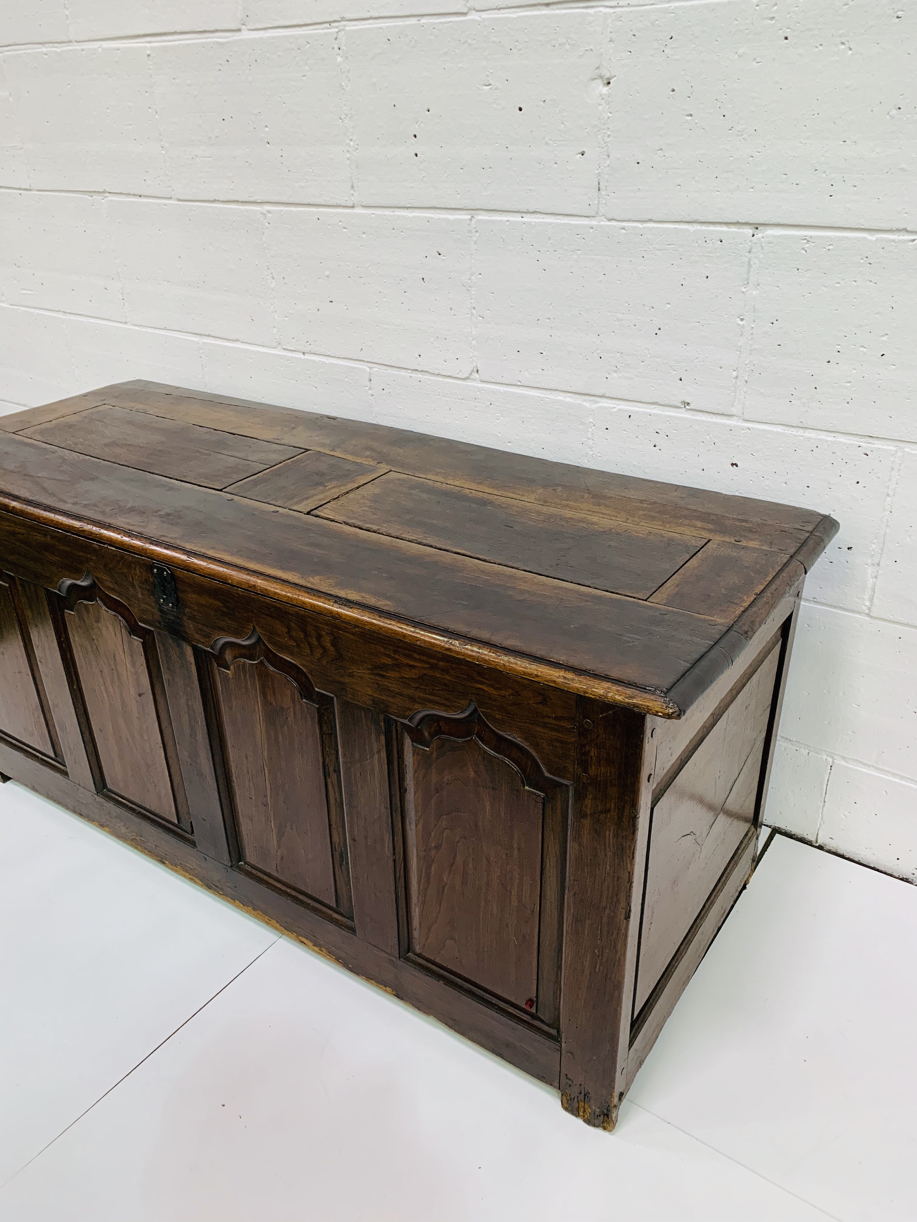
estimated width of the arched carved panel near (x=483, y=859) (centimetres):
19
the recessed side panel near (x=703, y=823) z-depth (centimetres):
151
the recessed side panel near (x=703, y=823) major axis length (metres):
0.49
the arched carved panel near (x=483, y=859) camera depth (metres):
1.40
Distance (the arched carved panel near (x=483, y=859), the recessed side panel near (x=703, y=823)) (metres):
0.29
